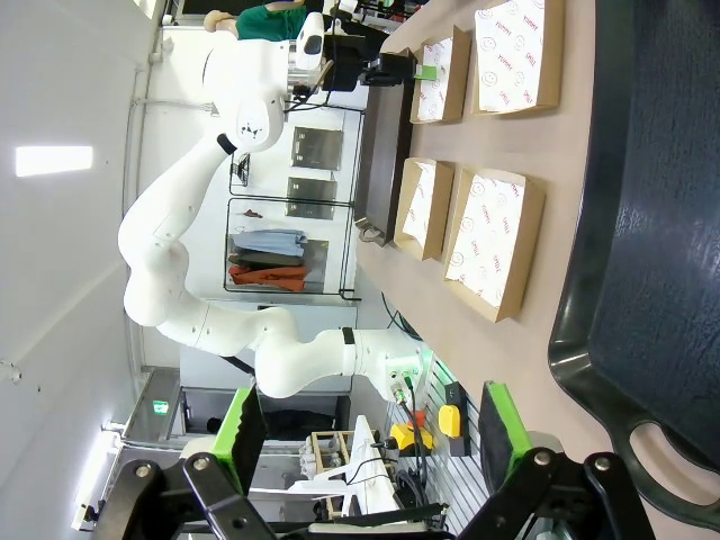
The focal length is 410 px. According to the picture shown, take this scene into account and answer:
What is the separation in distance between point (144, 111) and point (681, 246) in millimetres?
4704

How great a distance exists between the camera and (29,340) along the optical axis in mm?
1990

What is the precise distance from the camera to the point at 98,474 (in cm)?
285.0

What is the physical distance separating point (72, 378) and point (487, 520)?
11.606 ft

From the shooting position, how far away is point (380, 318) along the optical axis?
368.2 centimetres

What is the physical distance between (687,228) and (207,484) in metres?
0.282

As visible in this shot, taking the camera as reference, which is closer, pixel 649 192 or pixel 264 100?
pixel 649 192

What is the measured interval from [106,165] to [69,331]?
149.8 cm

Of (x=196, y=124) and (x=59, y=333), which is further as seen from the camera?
(x=196, y=124)

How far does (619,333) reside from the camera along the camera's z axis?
0.256m

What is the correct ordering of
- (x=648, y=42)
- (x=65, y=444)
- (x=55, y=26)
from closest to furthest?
(x=648, y=42)
(x=55, y=26)
(x=65, y=444)

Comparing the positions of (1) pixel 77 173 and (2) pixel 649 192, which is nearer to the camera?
(2) pixel 649 192

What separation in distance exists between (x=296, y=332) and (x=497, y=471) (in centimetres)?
87.7

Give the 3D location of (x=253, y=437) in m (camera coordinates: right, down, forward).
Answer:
(-0.032, 0.047, 0.113)

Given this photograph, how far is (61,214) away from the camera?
92.90 inches

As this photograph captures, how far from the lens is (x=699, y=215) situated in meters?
0.190

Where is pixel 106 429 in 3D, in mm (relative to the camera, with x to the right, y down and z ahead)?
(-2502, 1456, 3260)

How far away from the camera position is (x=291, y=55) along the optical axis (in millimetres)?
513

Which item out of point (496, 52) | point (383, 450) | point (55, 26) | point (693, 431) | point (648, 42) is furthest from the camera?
point (55, 26)

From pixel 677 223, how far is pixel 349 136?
4184 millimetres

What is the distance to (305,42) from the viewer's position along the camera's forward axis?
19.39 inches

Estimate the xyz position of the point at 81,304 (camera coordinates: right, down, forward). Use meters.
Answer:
(-2.309, 0.195, 2.804)

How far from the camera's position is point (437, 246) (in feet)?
1.917
